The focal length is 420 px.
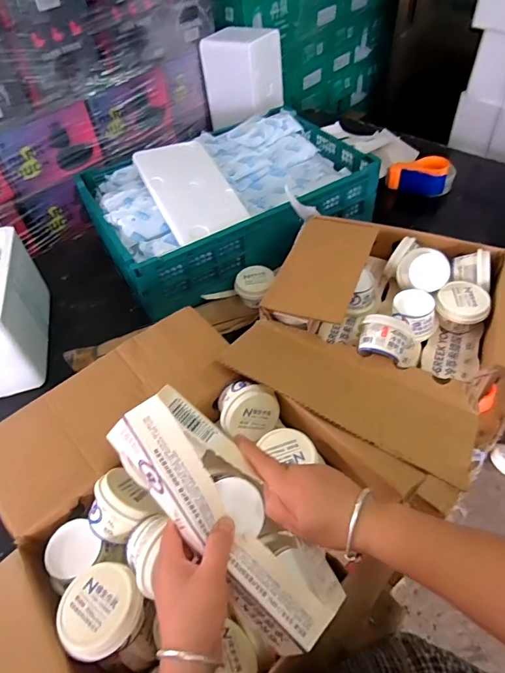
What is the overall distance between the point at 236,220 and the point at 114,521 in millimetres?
599

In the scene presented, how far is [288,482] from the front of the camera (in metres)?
0.391

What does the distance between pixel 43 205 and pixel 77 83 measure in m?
0.306

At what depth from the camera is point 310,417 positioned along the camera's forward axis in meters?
0.568

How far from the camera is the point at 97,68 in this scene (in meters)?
1.048

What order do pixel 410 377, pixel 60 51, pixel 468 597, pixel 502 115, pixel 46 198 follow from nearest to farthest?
pixel 468 597 → pixel 410 377 → pixel 60 51 → pixel 46 198 → pixel 502 115

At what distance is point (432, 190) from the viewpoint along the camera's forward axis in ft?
3.599

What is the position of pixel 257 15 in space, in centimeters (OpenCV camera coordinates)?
(1.6, -107.2, 141.3)

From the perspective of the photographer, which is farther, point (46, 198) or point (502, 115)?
point (502, 115)

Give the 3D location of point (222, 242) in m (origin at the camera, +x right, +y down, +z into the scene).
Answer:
(-0.059, -0.182, 0.824)

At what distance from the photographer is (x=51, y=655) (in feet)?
1.377

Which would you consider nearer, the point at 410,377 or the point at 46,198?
the point at 410,377

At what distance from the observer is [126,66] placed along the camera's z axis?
3.628 feet

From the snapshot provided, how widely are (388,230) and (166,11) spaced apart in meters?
0.879

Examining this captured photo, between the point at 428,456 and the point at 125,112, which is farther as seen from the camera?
the point at 125,112

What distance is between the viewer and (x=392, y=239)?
822mm

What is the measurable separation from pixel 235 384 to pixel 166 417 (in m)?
0.215

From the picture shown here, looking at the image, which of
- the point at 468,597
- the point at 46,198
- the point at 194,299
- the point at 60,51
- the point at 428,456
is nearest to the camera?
the point at 468,597

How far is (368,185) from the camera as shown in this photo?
942 mm

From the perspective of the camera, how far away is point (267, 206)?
944mm

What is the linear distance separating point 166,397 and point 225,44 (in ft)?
3.783

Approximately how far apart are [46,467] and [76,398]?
0.095 meters

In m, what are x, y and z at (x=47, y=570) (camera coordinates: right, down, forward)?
(-0.235, 0.270, 0.487)
